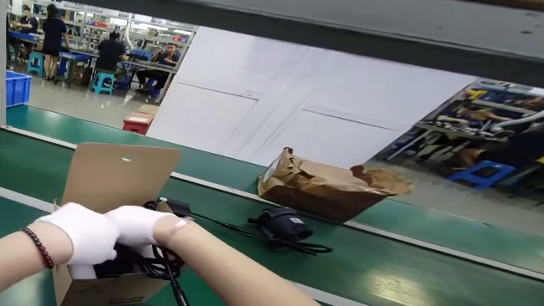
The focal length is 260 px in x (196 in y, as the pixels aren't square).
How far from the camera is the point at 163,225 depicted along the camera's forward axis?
29.3 cm

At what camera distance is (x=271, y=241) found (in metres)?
0.802

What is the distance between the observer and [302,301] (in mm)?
274

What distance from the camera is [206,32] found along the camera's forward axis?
70.91 inches

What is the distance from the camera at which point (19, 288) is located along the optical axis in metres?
0.287

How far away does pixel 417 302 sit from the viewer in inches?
34.89

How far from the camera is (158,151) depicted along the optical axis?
1.206 feet

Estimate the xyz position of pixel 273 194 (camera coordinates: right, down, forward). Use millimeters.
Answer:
(30, 175, 1055)

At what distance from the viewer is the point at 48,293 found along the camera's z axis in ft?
1.094

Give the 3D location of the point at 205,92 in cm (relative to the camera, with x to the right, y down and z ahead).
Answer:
(-34.4, -52.5, 190.0)

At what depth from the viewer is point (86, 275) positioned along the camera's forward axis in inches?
10.09
